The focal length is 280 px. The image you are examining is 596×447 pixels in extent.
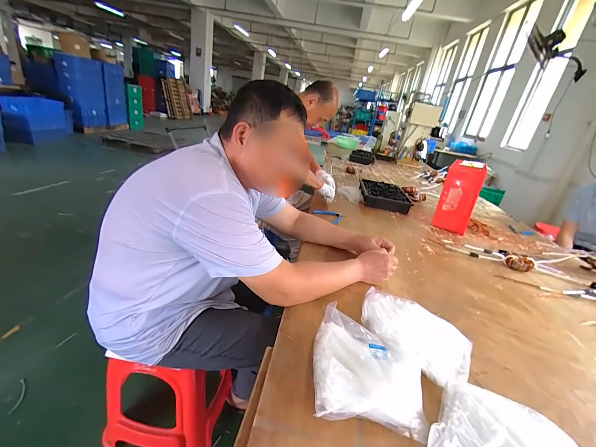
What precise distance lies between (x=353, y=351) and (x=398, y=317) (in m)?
0.160

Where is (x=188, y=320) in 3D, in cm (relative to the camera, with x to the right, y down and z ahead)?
(-28.8, 25.4, 74.1)

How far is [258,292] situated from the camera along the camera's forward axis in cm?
61.4

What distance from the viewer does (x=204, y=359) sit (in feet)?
2.450

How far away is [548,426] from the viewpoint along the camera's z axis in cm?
41.1

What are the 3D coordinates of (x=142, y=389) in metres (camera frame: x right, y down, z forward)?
(-0.643, 0.683, 1.162)

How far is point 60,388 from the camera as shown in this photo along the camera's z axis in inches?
46.23

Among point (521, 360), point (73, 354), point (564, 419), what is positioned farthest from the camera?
point (73, 354)

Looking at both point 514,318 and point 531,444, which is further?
point 514,318

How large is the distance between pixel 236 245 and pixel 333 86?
3.301 feet

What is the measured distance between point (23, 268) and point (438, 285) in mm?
2094

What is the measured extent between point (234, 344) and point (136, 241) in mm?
364

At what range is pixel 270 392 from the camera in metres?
0.448

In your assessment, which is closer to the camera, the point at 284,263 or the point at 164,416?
the point at 284,263

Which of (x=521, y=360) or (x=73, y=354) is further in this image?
(x=73, y=354)

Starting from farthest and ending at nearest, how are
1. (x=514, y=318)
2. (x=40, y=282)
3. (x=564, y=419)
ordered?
(x=40, y=282) → (x=514, y=318) → (x=564, y=419)

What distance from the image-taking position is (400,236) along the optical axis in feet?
3.749

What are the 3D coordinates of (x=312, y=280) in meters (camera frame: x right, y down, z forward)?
(0.032, 0.132, 0.651)

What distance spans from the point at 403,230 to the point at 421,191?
2.076 ft

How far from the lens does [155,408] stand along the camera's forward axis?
1.120 meters

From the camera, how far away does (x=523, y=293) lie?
86.1 centimetres

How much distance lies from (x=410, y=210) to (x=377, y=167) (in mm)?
1246

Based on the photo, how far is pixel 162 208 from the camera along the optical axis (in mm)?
587
